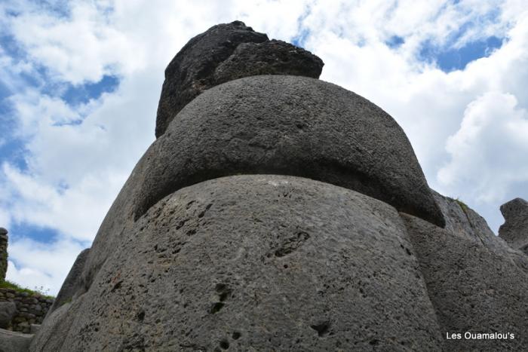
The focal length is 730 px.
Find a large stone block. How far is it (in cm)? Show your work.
Pixel: (287, 143)
Opposite edges: (160, 139), (413, 152)
Span in the image = √((413 − 160)² + (152 − 139)²) = 253 px
Actual span ≈ 160.0 cm
Depth = focal length × actual span ÷ span in the image = 730 × 160.0 ÷ 253 = 461.7 cm
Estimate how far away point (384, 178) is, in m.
4.599
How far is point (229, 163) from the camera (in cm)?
437.5
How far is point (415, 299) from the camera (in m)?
3.901
